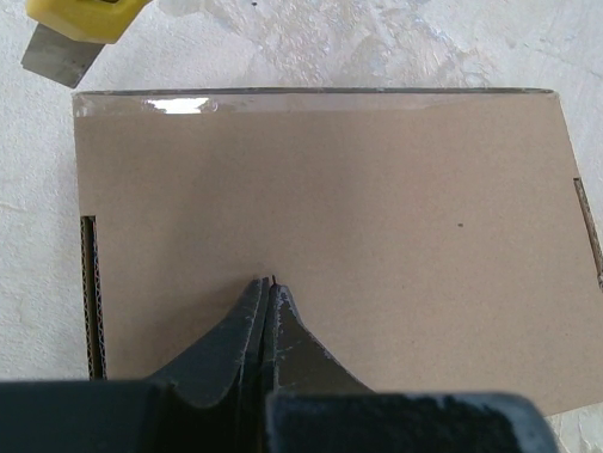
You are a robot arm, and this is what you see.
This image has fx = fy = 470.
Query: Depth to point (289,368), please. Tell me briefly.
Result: Estimated at 81 mm.
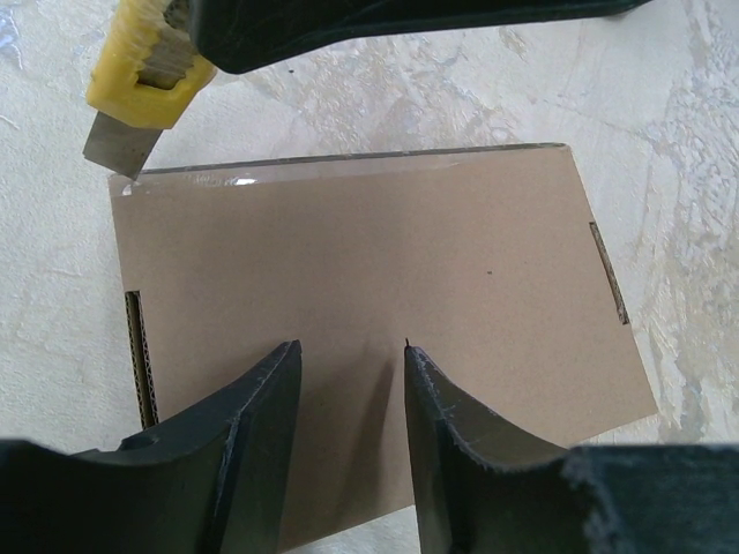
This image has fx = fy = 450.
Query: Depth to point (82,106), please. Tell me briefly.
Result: Estimated at 183 mm.
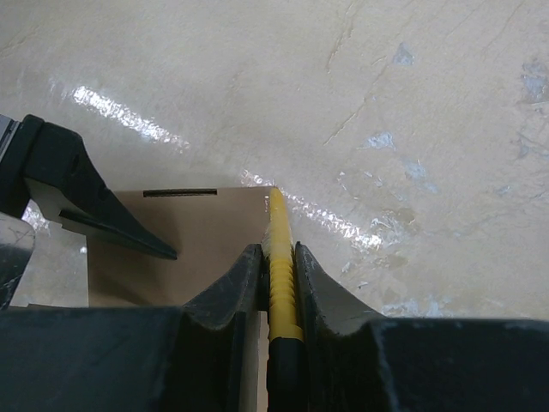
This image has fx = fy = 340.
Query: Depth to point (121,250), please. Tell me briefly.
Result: Estimated at 229 mm.
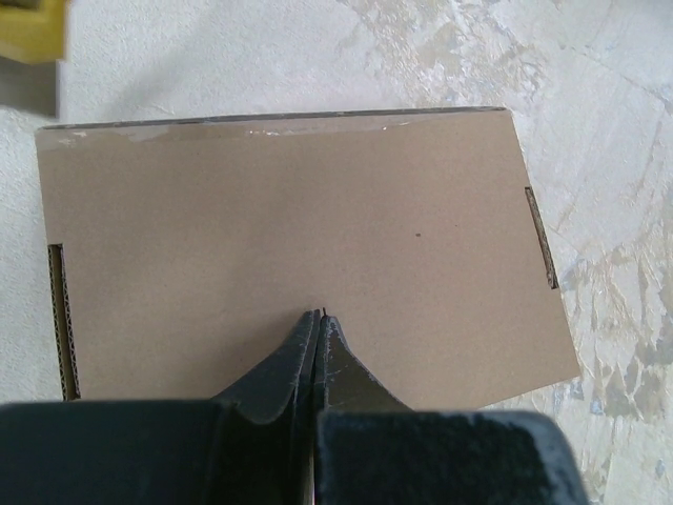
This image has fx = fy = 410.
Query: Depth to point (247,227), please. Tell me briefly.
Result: Estimated at 154 mm.
